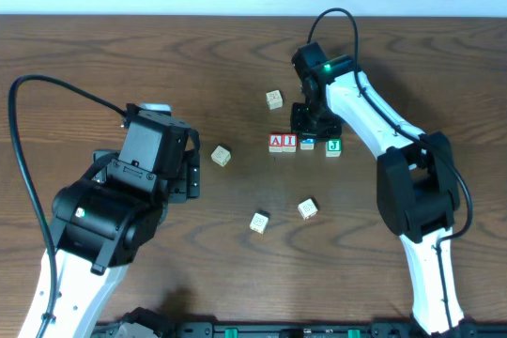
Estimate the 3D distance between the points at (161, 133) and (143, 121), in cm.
2.2
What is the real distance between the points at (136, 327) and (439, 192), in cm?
49.2
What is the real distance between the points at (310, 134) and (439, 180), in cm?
34.0
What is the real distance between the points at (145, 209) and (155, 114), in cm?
11.6
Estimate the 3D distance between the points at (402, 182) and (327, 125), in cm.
30.9
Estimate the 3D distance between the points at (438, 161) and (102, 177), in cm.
43.7
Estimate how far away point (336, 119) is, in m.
0.864
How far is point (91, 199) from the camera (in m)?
0.391
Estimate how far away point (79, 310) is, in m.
0.379
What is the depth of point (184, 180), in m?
0.572
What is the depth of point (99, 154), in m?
0.558
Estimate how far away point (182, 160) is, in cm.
56.5
